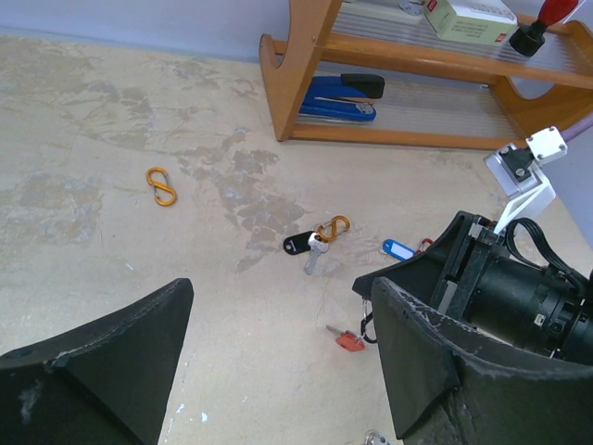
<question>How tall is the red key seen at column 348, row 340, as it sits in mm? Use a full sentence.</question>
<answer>As it sits, the red key seen at column 348, row 340 is 25 millimetres tall.</answer>
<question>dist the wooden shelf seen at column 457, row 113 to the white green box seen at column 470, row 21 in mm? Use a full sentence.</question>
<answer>The estimated distance from the white green box seen at column 470, row 21 to the wooden shelf seen at column 457, row 113 is 236 millimetres.</answer>
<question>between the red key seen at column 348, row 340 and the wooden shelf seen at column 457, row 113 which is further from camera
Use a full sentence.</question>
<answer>Of the red key seen at column 348, row 340 and the wooden shelf seen at column 457, row 113, the one sitting further away is the wooden shelf.</answer>
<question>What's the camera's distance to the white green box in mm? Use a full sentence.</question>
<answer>Looking through the camera, the white green box is about 432 millimetres away.</answer>
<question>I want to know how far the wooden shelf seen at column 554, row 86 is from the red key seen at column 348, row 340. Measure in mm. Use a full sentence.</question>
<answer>The real-world distance between the wooden shelf seen at column 554, row 86 and the red key seen at column 348, row 340 is approximately 574 millimetres.</answer>
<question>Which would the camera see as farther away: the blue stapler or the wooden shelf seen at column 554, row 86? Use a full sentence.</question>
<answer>Measured from the camera, the farther of the blue stapler and the wooden shelf seen at column 554, row 86 is the wooden shelf.</answer>
